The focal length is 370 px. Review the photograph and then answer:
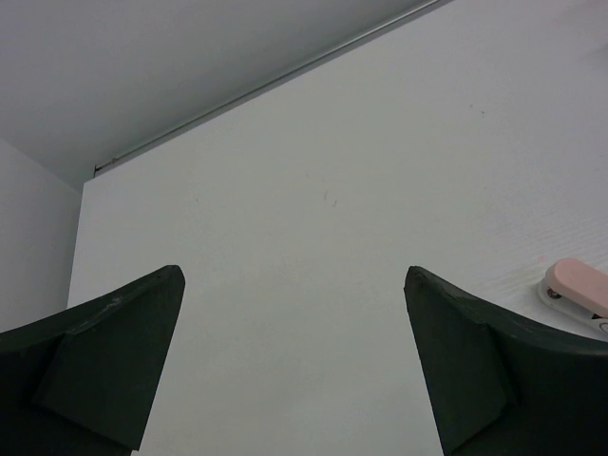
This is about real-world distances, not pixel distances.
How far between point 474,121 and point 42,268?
615 mm

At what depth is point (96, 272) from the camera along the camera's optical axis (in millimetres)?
467

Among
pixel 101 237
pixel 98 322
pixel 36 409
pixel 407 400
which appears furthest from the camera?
pixel 101 237

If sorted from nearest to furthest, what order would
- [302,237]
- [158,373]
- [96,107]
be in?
[158,373], [302,237], [96,107]

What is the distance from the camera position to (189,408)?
1.092 ft

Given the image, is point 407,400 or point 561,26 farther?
point 561,26

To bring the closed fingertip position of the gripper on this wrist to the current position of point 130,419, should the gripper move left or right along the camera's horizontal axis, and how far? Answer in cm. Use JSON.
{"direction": "left", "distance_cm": 4.5}

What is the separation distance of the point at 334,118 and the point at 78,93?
388 millimetres

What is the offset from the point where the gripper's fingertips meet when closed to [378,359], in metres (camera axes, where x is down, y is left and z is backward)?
(0.085, -0.064, -0.147)

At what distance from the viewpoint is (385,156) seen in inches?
15.58

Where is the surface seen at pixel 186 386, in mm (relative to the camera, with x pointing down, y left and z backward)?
(143, 112, -344)

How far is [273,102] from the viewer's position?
0.512 m

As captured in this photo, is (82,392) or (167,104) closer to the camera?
(82,392)

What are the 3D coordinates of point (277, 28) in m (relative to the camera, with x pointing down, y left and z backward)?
(-0.296, 0.041, -0.532)

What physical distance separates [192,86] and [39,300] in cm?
38.5

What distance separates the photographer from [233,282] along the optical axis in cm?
38.4

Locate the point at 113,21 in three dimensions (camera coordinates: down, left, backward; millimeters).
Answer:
(-277, 253, -481)

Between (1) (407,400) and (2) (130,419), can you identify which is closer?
(2) (130,419)

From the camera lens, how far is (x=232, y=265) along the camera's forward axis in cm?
39.5

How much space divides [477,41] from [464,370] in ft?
1.497

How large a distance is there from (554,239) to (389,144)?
0.183 metres

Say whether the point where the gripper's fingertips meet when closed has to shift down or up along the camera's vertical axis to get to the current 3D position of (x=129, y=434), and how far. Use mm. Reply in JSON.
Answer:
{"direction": "down", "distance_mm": 42}

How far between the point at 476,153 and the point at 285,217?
20.2cm

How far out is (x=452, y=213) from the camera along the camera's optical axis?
33.6 cm

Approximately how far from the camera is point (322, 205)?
392 mm

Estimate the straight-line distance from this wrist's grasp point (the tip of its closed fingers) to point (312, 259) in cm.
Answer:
21.5

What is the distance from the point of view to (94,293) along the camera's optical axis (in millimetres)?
450
